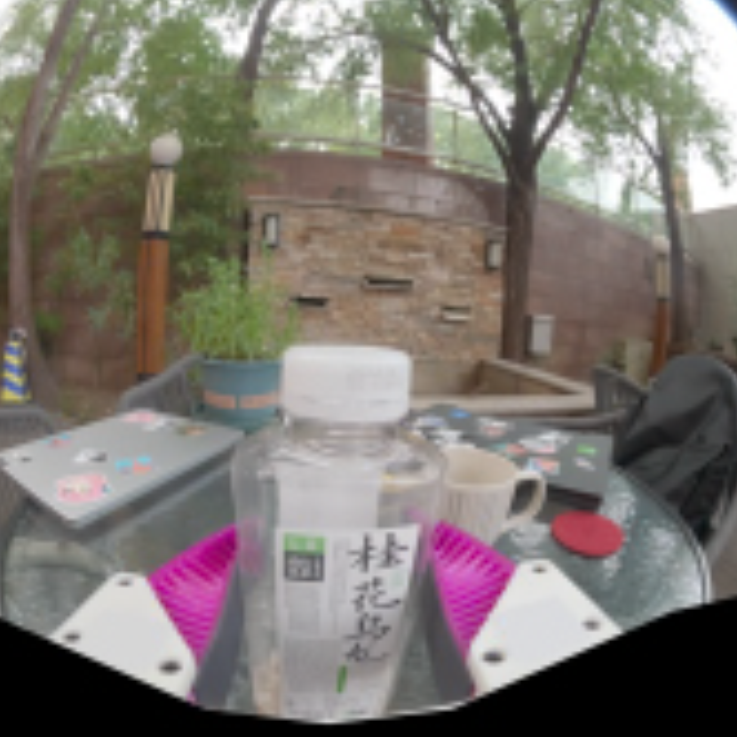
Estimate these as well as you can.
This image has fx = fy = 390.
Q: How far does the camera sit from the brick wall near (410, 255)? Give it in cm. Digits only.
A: 352.3
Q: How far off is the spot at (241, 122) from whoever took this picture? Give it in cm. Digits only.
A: 261.8
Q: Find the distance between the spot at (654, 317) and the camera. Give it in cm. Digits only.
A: 442.3
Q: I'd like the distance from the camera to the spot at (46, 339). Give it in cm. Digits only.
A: 244.9
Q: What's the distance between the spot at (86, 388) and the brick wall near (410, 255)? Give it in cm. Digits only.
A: 315.7
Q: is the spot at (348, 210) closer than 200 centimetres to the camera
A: No
